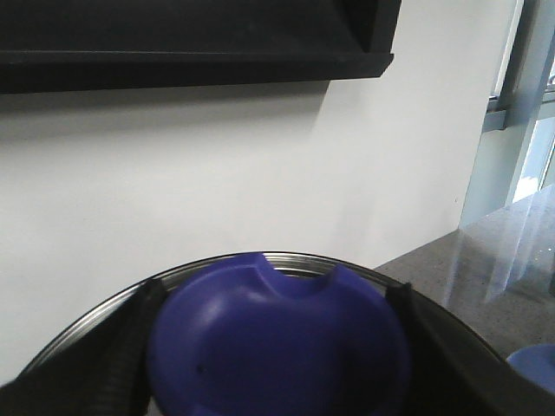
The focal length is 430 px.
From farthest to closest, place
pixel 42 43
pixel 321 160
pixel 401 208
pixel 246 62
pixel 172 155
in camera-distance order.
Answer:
pixel 401 208, pixel 321 160, pixel 172 155, pixel 246 62, pixel 42 43

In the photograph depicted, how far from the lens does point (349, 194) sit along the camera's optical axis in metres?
0.552

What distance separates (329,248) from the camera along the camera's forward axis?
1.849ft

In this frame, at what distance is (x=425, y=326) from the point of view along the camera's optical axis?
0.274ft

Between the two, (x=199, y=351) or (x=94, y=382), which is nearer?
(x=94, y=382)

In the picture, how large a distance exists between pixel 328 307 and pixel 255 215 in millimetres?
363

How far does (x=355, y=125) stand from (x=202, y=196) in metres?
0.214

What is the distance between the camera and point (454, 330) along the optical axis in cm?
8.2

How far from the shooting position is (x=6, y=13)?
0.227m

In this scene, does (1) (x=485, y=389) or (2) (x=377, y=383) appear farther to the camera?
(2) (x=377, y=383)

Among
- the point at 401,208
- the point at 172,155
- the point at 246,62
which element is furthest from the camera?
the point at 401,208

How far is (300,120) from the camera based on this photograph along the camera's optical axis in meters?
0.457

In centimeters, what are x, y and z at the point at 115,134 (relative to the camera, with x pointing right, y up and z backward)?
(-12.7, 4.4, -33.7)

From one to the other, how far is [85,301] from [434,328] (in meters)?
0.350

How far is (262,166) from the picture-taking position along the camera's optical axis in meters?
0.444

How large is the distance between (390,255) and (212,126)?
0.404 meters

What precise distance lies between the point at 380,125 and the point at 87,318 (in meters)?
0.460

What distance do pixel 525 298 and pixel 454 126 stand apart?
0.877 ft

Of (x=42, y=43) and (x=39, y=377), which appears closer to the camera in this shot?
(x=39, y=377)

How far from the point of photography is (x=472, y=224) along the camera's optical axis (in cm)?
81.1

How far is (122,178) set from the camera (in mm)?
352

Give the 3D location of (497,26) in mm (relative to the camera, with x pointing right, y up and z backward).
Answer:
(321, 241, -632)

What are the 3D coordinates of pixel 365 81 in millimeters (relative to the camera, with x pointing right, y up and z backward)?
(102, 127, -499)
